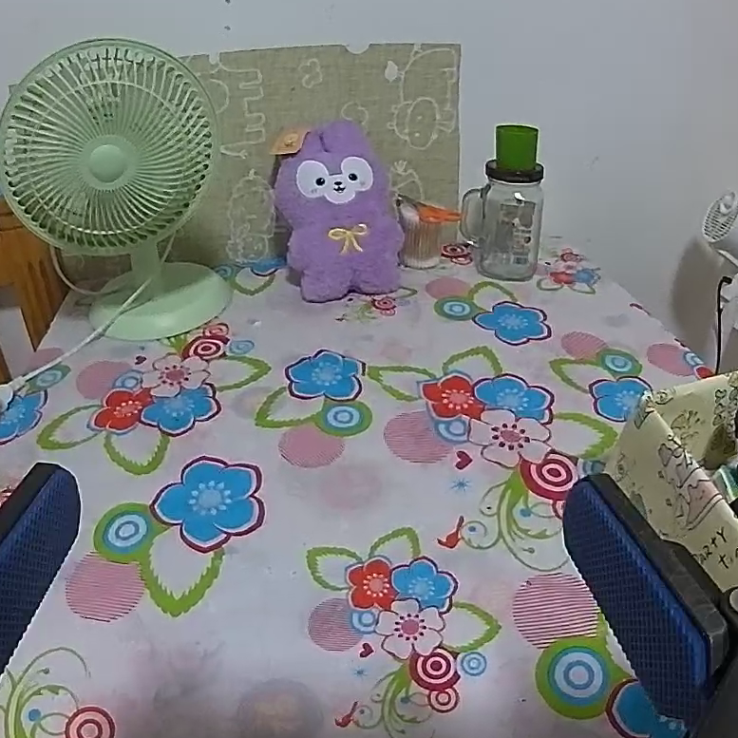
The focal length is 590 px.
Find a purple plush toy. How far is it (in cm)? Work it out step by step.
Location: (330, 189)
Endpoints: (288, 221), (391, 201)
Span in the image = √((391 − 288)² + (221 − 201)²) = 105 px
True span ≈ 12.8 cm
Depth = focal length × true span / span in the image = 590 × 12.8 / 105 = 71.9 cm
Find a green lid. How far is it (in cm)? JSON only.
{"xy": [514, 141], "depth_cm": 64.7}
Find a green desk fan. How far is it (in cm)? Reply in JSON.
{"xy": [108, 128], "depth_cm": 49.3}
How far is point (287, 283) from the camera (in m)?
0.743
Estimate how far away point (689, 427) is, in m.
0.345
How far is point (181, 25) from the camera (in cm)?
66.2
